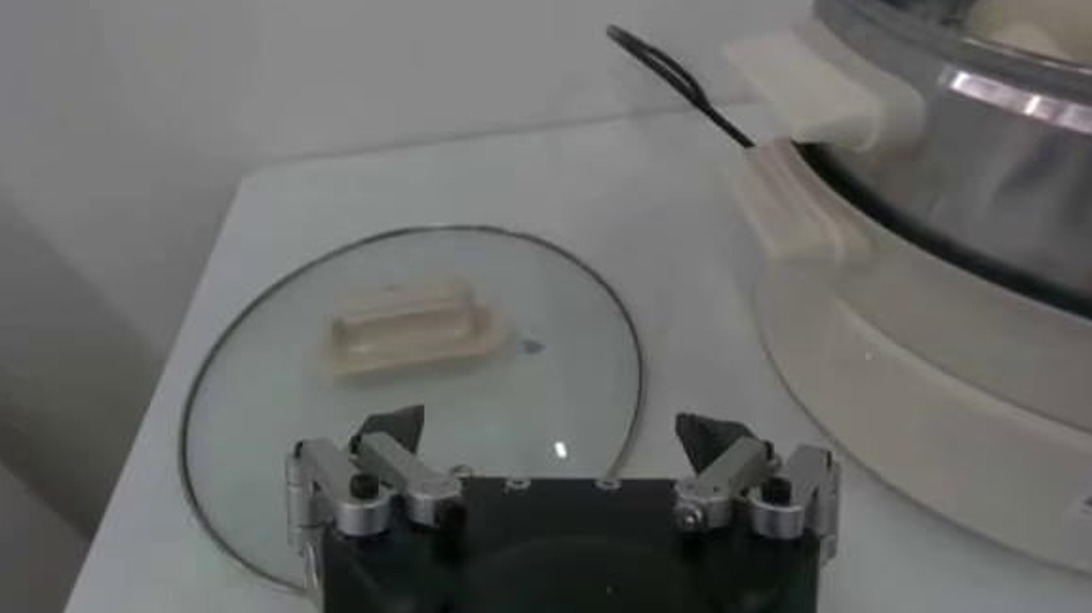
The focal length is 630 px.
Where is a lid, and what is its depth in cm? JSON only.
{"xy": [459, 320], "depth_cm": 36.7}
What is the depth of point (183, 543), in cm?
32.2
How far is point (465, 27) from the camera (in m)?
0.54
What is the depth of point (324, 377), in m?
0.39
